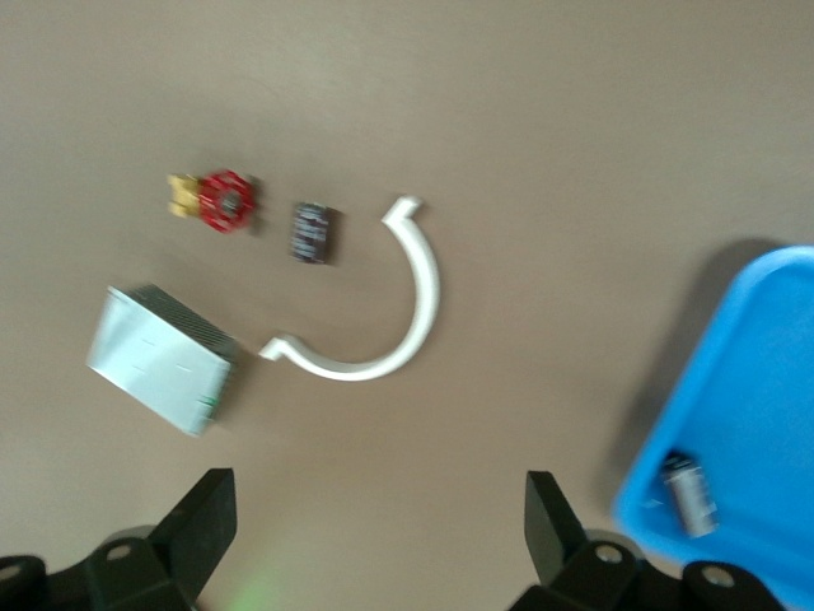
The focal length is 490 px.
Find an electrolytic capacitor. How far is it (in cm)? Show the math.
Pixel: (689, 491)
Edge pixels: (672, 454), (709, 534)
Span in the image = √((709 - 672)² + (534 - 454)²) = 88 px
Physical span ≈ 6.7 cm
Distance from the camera = focal length × physical span / span in the image = 490 × 6.7 / 88 = 37.3 cm
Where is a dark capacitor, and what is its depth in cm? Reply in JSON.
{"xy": [314, 232], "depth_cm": 40.5}
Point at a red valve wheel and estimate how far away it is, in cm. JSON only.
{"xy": [225, 199], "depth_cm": 40.9}
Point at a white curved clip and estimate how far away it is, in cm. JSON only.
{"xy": [419, 330], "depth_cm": 40.8}
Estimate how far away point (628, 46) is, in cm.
34.0
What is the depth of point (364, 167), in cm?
40.7
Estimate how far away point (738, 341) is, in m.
0.369
